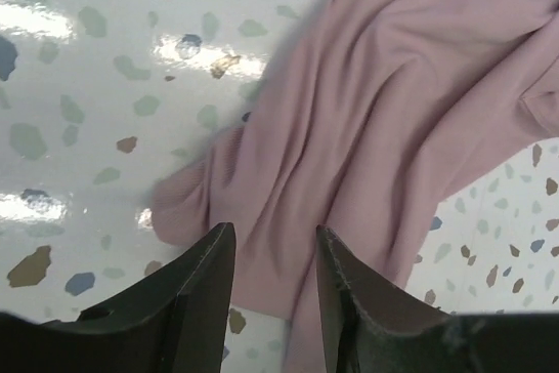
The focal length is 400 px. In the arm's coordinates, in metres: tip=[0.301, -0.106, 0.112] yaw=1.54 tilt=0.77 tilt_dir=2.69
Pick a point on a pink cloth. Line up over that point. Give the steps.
Pink cloth: at (431, 70)
Spot straight below the gripper: (230, 191)
Error right in the image ≈ 0.149 m
Error up in the image ≈ 0.070 m
Image right, in the arm's axes = (cos(yaw), sin(yaw)) = (cos(1.54), sin(1.54)) = (0.031, 1.000)
Image up, in the arm's axes = (-sin(yaw), cos(yaw)) = (-1.000, 0.031)
Move = error right × image right + error up × image up = 0.149 × (0.031, 1.000) + 0.070 × (-1.000, 0.031) = (-0.065, 0.151) m
Target = tip + move = (0.301, -0.106) + (-0.065, 0.151) = (0.236, 0.045) m
Length of the move = √((-0.065)² + 0.151²) = 0.164 m
Lined up already (within 0.02 m)? 0.164 ≥ 0.02, so no
